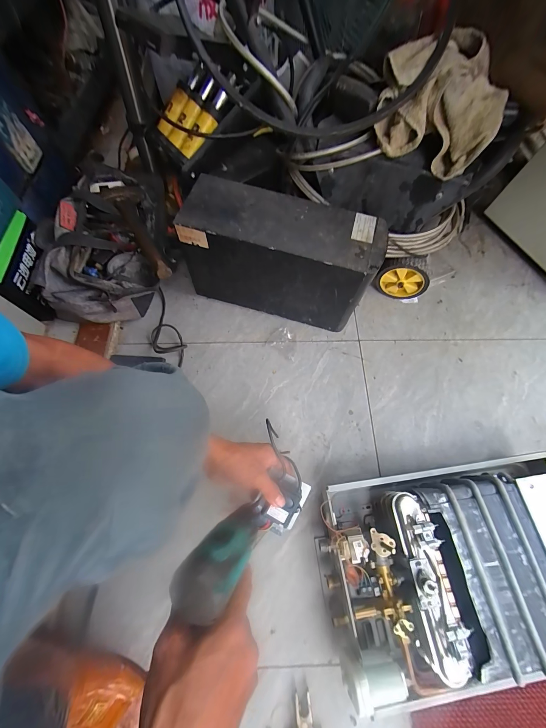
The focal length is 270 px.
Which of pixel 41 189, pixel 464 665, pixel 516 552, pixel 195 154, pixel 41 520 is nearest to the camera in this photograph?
pixel 41 520

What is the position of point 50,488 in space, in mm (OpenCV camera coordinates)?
(-142, 80, 175)

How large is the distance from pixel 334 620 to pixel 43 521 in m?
0.484

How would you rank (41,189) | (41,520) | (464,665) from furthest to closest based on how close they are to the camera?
(41,189) > (464,665) > (41,520)

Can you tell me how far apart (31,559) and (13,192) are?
74.3 centimetres

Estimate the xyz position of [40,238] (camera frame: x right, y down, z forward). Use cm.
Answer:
(-55.0, -29.6, 64.5)

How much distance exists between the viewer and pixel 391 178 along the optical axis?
19.64 inches

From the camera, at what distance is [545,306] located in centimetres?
72.1

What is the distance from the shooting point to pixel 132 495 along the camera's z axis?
0.184 meters

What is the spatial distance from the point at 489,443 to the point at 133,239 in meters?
0.950

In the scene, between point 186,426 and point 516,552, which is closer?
point 186,426

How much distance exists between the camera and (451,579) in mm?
416

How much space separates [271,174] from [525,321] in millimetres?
730

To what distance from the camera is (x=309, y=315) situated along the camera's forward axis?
652 millimetres

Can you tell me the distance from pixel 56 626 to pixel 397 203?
0.972m

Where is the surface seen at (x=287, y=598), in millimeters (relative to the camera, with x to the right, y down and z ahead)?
(26, 421, 489)

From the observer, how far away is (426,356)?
66.0 cm

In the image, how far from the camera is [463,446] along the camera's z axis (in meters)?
0.583

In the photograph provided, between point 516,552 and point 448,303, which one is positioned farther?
point 448,303

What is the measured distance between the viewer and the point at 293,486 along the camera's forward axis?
44.8cm

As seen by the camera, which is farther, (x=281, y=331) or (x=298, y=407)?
(x=281, y=331)

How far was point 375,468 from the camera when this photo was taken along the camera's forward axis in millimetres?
564

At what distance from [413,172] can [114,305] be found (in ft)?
2.138
